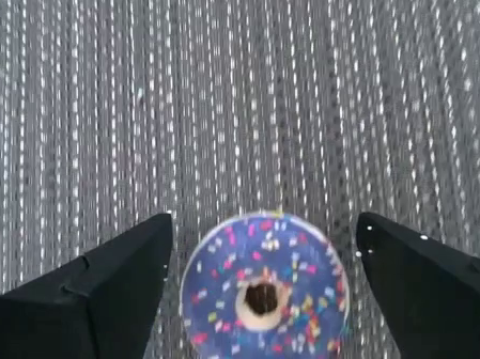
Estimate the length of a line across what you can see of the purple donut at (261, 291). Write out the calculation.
Physical size ~ 4.9 cm
Edge pixels: (181, 286), (346, 284)
Size in the image = sqrt((346 - 181)**2 + (286 - 284)**2) = 165 px
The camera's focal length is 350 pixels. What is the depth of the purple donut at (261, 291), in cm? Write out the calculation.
Depth = focal length * physical size / size in the image = 350 * 4.9 / 165 = 10.4 cm
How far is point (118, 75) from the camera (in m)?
0.128
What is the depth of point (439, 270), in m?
0.069
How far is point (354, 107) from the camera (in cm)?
11.8
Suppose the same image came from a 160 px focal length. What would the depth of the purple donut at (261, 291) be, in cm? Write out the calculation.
Depth = focal length * physical size / size in the image = 160 * 4.9 / 165 = 4.8 cm
